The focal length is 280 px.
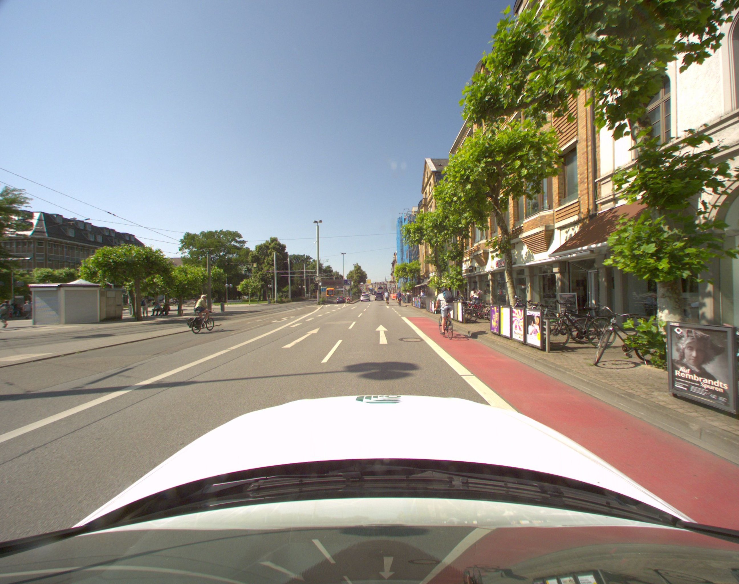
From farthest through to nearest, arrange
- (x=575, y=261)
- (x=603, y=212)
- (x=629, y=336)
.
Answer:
(x=575, y=261) → (x=603, y=212) → (x=629, y=336)

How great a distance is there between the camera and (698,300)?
721 centimetres

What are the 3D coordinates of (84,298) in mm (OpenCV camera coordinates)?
(-20592, 535, 19598)

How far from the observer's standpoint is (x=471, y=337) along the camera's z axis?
9871 millimetres

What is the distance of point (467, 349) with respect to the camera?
7.64 m

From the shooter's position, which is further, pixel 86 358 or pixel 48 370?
pixel 86 358

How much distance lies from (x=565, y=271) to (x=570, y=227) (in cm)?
191

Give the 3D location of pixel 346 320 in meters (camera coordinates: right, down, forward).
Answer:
(-1.65, 1.78, 16.27)

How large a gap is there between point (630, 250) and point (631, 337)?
163 cm

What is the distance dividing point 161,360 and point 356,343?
5340mm

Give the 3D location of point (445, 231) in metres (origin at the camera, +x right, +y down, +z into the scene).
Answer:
(4.08, -3.33, 16.03)

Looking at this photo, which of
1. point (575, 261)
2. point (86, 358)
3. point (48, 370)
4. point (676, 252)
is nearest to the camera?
point (676, 252)

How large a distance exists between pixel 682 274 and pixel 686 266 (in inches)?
5.5

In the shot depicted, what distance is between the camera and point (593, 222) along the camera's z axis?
9610 millimetres

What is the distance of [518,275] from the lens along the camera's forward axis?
17.7 m

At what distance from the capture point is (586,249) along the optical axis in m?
8.18

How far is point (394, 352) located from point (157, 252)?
22.7m

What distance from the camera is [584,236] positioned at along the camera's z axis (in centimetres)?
904

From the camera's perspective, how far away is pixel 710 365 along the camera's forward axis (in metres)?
3.22

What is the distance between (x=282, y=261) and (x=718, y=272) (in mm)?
64960

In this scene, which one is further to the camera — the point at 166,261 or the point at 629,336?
the point at 166,261

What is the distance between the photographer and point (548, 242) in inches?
521

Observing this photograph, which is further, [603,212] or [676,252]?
[603,212]
